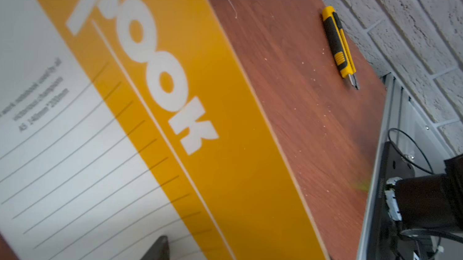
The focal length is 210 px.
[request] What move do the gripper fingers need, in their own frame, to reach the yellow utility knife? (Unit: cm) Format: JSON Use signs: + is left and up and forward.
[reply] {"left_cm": -16.8, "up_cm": 4.2, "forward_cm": 30.1}
